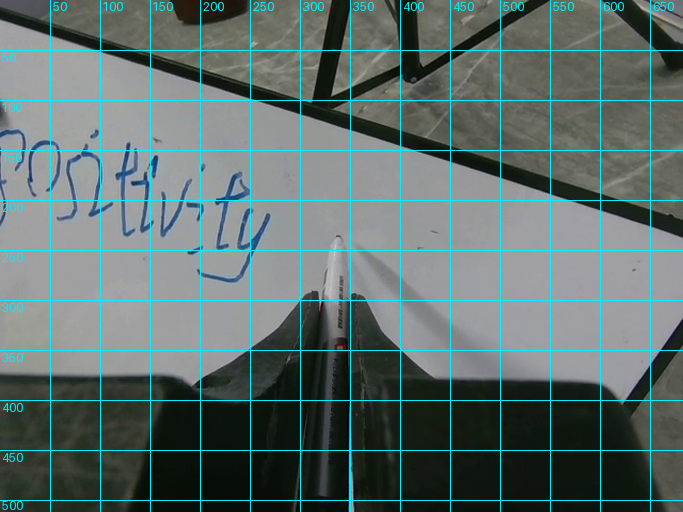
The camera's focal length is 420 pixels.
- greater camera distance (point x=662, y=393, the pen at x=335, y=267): point x=662, y=393
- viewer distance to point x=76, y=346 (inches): 10.9
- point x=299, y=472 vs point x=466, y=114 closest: point x=299, y=472
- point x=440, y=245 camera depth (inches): 7.8
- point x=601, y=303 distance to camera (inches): 7.2
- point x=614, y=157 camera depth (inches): 14.3
